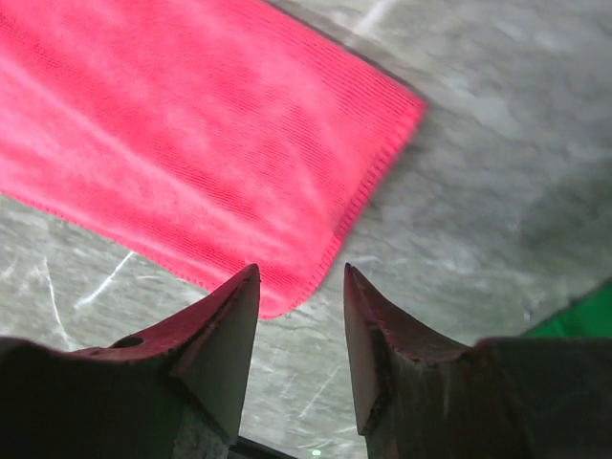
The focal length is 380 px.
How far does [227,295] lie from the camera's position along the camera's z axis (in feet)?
0.357

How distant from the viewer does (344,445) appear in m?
0.324

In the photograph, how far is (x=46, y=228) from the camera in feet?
0.738

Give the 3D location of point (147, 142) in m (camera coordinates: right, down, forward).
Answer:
(-0.074, -0.038, 0.167)

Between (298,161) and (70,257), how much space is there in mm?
175

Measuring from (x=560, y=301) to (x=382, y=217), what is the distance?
0.327 ft

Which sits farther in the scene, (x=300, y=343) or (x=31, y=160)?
(x=300, y=343)

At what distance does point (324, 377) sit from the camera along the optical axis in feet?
0.869

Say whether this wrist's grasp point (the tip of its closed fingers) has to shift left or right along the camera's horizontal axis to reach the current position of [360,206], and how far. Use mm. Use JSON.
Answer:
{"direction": "right", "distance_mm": 26}

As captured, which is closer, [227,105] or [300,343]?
[227,105]

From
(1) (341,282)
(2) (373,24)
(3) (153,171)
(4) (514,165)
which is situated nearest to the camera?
(2) (373,24)

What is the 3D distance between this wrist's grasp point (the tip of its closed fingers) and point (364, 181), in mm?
47

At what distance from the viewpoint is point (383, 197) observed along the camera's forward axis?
168 mm

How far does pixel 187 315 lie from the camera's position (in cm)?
9.5

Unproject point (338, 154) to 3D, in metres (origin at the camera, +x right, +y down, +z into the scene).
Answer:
(0.010, -0.030, 0.154)

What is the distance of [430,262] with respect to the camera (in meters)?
0.185

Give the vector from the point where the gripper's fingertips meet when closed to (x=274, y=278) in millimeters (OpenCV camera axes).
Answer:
(-15, 9, 53)

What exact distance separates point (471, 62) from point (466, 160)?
37mm

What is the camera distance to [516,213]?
160mm

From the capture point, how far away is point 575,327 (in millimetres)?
172

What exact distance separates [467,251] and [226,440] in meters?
0.132

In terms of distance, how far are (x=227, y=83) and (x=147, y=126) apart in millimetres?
43

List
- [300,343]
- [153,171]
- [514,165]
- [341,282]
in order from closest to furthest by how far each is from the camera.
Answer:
[514,165] < [153,171] < [341,282] < [300,343]

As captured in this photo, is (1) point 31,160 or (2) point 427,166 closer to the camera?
(2) point 427,166

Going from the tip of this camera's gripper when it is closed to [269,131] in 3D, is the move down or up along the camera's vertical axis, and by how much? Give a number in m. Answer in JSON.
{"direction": "up", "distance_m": 0.058}

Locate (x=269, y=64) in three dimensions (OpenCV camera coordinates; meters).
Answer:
(-0.017, -0.061, 0.140)

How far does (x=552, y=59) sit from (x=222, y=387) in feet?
0.470
